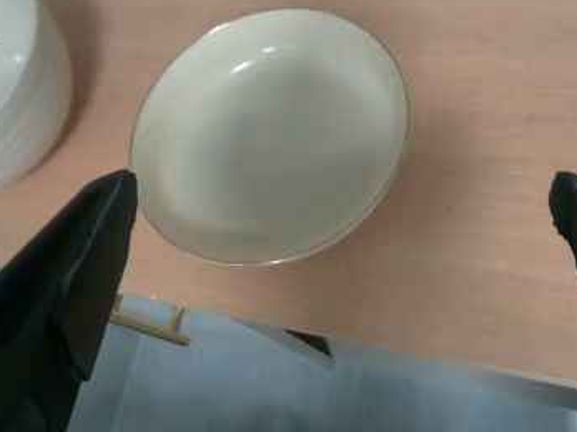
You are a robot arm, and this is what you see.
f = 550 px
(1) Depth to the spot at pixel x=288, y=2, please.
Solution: Approximately 30.8 centimeters.
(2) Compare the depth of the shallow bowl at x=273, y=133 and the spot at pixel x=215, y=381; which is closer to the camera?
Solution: The shallow bowl at x=273, y=133.
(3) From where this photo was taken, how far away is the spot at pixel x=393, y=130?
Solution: Approximately 25.5 centimeters.
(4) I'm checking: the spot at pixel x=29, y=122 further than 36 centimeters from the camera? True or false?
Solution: False.
